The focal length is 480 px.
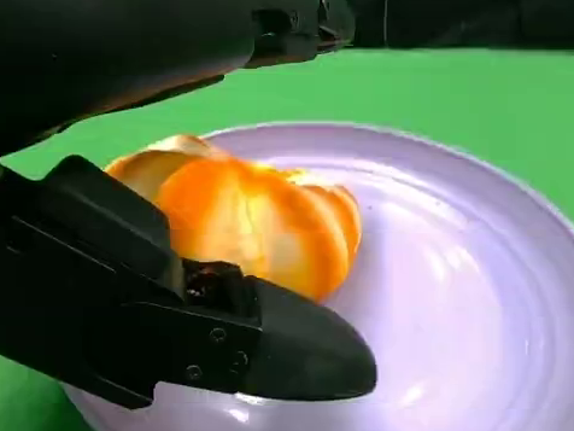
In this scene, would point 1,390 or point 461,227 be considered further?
point 461,227

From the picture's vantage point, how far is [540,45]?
85.7 centimetres

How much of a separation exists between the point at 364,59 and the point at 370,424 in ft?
1.225

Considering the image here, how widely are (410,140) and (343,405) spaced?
144 mm

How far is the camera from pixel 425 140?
24.0 cm

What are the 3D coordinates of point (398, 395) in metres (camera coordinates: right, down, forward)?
(0.034, 0.055, 0.149)

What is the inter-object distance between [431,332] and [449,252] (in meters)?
0.045

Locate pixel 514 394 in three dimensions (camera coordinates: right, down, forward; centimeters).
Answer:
(6.8, 5.4, 14.8)

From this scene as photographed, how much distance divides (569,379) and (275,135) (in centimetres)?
16.9

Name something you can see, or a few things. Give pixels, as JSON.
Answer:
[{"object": "bread", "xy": [257, 217]}]

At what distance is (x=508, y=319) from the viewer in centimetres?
17.2

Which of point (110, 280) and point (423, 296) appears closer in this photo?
point (110, 280)

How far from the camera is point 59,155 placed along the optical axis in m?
0.288

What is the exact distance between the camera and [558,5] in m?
0.813

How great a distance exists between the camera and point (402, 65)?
1.409 ft

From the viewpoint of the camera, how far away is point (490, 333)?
0.168 m

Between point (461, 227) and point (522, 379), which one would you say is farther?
point (461, 227)

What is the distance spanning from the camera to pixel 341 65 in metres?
0.431
